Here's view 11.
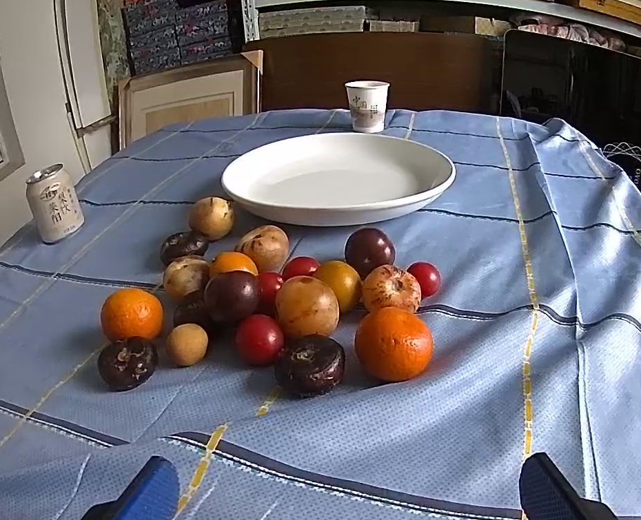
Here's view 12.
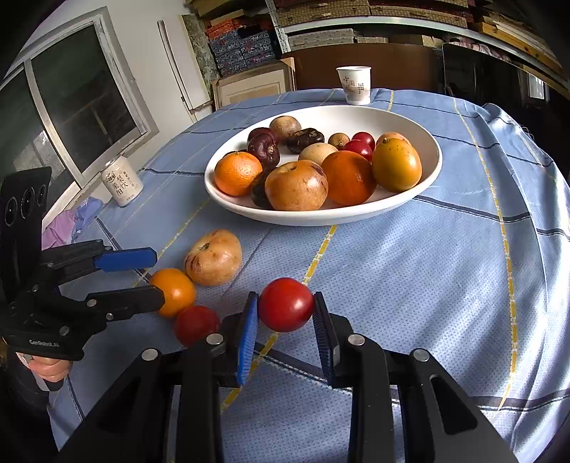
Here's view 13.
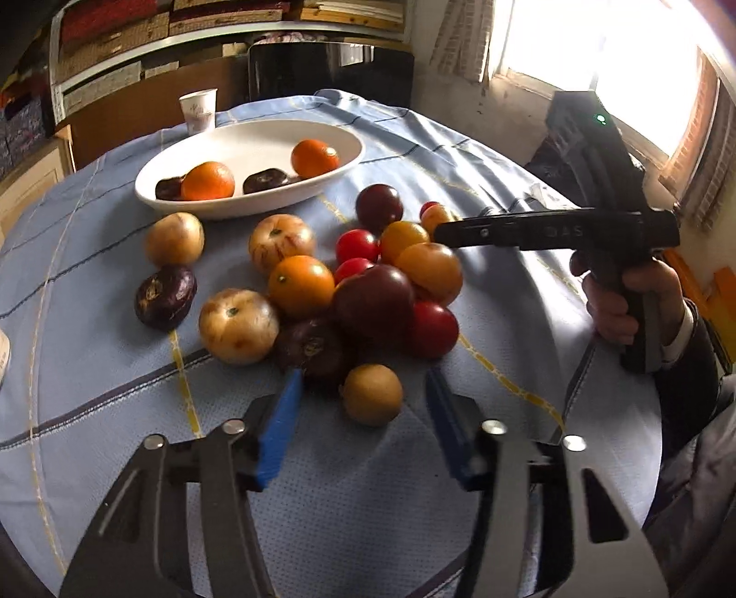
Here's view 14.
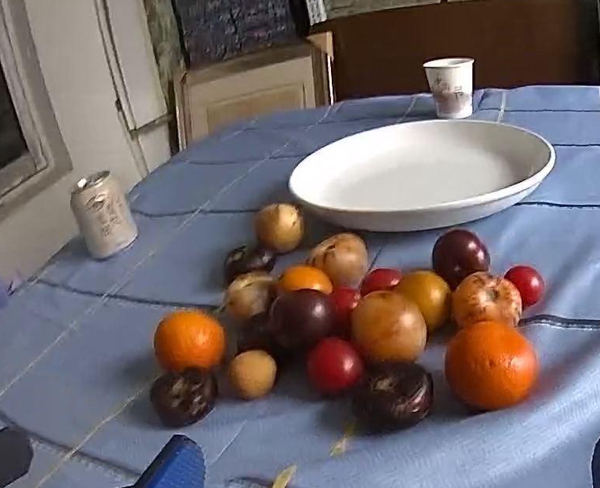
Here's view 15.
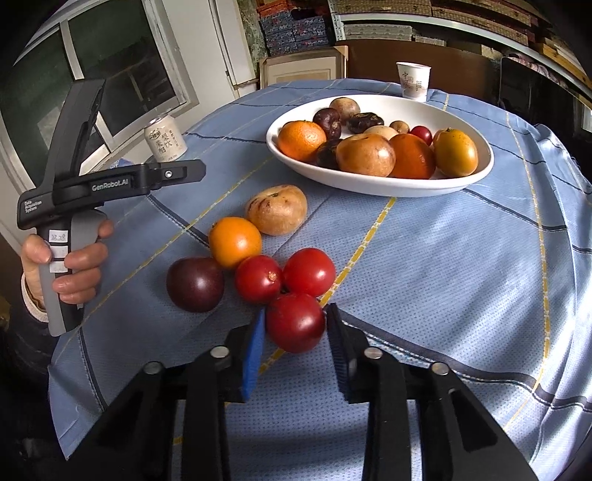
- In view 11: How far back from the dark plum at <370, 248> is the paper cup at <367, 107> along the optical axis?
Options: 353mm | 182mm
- 353mm
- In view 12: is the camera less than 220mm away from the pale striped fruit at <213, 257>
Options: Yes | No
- Yes
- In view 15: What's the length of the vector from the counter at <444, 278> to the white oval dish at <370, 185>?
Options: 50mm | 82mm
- 82mm
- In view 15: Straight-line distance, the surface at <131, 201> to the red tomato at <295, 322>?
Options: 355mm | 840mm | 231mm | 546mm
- 355mm
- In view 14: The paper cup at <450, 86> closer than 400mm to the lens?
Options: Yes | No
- No
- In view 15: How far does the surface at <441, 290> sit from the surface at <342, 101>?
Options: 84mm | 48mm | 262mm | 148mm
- 262mm
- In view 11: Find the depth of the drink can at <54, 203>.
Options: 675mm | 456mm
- 456mm
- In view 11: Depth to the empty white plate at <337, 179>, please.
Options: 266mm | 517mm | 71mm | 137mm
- 517mm
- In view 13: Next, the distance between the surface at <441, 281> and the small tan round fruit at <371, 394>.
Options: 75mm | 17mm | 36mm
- 75mm
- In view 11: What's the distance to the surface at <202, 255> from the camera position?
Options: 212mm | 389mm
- 389mm
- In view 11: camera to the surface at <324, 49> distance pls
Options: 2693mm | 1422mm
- 1422mm
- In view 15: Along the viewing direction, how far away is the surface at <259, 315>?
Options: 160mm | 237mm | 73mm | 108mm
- 108mm
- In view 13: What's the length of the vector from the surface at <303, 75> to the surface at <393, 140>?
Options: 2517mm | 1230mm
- 2517mm
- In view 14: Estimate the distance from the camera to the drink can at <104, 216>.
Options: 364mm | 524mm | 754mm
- 524mm
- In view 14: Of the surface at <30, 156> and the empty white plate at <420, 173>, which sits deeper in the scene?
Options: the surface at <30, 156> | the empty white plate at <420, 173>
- the surface at <30, 156>
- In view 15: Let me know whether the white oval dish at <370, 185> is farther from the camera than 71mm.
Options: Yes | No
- Yes
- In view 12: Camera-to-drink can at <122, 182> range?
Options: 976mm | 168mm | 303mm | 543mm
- 303mm
